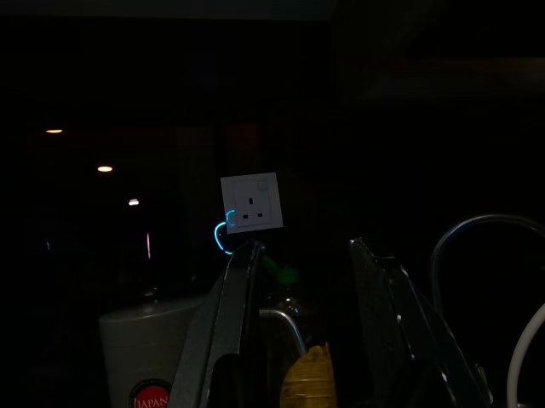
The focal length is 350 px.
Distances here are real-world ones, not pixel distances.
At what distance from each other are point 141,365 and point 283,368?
17.5 centimetres

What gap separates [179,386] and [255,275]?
0.103 ft

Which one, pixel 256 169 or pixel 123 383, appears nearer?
pixel 123 383

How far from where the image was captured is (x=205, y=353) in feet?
0.220

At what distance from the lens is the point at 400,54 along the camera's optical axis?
0.446 m

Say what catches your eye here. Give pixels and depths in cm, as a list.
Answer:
- white jug [149, 353]: 33.8 cm

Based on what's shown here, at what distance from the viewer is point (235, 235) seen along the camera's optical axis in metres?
0.508

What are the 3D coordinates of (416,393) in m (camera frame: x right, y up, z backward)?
(0.027, -0.037, -0.067)

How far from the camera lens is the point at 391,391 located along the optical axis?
7.3 cm

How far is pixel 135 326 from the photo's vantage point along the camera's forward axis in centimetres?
34.2

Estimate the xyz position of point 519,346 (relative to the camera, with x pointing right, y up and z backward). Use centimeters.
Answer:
(28.0, -16.7, -39.5)

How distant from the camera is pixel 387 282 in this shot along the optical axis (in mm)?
80

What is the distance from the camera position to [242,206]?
0.512 metres

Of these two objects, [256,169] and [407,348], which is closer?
[407,348]

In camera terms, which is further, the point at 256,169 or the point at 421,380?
the point at 256,169

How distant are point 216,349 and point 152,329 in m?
0.314

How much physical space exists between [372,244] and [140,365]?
0.324m

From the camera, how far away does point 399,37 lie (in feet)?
1.353
